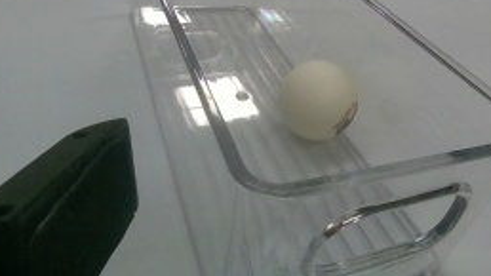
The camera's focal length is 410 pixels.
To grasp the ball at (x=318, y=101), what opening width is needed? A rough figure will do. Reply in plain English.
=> About 38 millimeters, judging by the image.
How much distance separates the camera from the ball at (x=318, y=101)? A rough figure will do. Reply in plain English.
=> It's roughly 196 millimeters from the lens.
